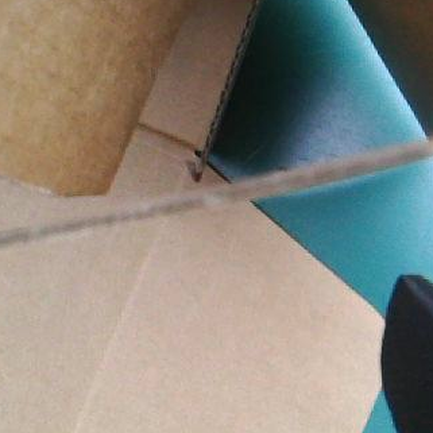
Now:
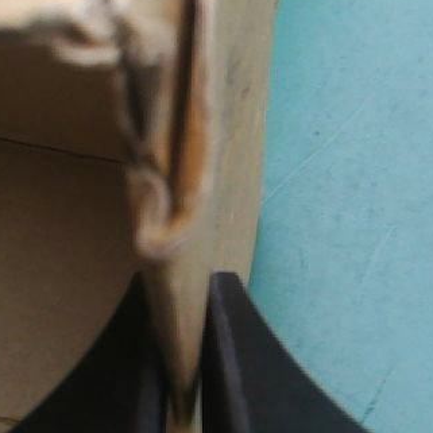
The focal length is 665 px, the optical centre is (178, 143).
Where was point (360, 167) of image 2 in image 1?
out of view
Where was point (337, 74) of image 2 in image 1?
out of view
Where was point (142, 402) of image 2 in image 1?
on the gripper
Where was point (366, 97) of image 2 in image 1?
out of view
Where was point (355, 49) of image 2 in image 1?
out of view
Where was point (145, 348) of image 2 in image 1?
on the gripper
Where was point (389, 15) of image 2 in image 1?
out of view
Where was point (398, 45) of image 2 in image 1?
out of view
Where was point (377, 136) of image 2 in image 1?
out of view
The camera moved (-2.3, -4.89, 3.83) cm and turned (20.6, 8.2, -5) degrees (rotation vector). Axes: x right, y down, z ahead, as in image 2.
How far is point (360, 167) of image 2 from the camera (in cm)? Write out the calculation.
Same point in image 1: out of view, so can't triangulate
Estimated depth ≈ 27.0 cm
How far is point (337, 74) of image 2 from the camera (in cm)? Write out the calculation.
Same point in image 1: out of view, so can't triangulate
Estimated depth ≈ 29.1 cm
